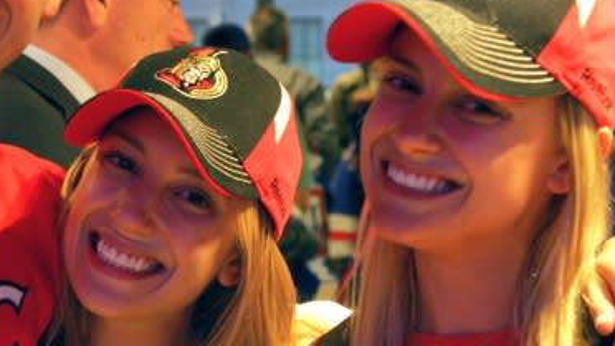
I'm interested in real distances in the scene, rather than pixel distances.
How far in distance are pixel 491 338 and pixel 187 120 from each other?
0.47 meters

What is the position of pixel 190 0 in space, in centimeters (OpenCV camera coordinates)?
(-80, -119, 1046)

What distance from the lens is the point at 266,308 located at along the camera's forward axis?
6.70 ft

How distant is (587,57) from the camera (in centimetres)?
170

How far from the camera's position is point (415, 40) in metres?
1.75

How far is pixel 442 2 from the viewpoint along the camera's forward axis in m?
1.74

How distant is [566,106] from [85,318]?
0.72 m

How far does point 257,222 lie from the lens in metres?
2.02

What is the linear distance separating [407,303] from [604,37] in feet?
1.28

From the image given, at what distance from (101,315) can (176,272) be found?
12 cm

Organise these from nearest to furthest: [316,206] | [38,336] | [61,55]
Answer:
[38,336]
[61,55]
[316,206]

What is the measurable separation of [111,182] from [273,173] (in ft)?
0.70

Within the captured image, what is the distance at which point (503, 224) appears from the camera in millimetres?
1725

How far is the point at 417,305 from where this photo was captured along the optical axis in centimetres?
185

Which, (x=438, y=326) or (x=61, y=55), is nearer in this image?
(x=438, y=326)

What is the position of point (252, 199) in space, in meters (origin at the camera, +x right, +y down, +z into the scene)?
(-0.07, 0.03, 1.98)

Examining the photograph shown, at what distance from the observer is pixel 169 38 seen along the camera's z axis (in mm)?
3159

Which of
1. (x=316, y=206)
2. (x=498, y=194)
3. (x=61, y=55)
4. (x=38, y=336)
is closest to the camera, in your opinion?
(x=498, y=194)

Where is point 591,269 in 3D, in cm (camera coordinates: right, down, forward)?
(32, 11, 175)

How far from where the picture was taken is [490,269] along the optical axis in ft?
5.84

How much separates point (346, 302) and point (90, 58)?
690mm

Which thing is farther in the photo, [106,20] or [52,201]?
[106,20]

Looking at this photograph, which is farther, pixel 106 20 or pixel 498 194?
pixel 106 20
